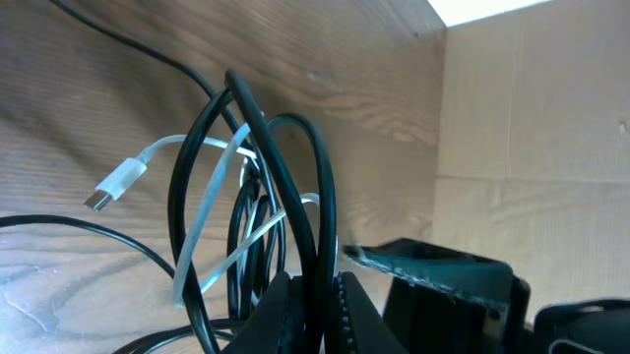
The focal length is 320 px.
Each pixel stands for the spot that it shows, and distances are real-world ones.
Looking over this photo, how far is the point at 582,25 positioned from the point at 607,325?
0.763 meters

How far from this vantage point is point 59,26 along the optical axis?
0.757ft

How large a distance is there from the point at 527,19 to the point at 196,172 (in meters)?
0.839

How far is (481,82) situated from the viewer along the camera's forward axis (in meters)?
0.808

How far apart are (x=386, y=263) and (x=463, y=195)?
30.53 inches

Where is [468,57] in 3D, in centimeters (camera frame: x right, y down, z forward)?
(39.6, -31.5, 83.3)

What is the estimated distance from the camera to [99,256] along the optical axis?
0.259 metres

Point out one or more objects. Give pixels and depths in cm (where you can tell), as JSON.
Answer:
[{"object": "light cardboard wall", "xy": [533, 98], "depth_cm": 73.2}, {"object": "white cable", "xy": [202, 221]}]

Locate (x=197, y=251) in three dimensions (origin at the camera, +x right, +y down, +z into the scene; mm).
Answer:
(-123, 76, 328)

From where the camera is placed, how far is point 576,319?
197mm

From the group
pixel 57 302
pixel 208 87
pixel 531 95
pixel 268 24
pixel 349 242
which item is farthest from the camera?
pixel 531 95

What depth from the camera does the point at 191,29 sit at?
309 mm

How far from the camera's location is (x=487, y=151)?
790mm

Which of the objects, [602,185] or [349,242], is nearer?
[349,242]

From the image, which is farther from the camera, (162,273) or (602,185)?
(602,185)

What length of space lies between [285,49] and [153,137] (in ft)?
0.677

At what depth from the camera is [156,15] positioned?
283 mm

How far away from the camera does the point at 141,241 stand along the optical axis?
284mm
